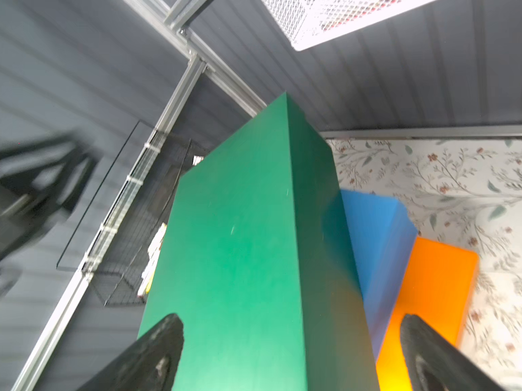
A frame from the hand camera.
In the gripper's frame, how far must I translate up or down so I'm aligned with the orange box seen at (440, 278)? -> down by 0.143 m
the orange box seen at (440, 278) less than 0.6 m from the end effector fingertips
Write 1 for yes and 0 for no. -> 1
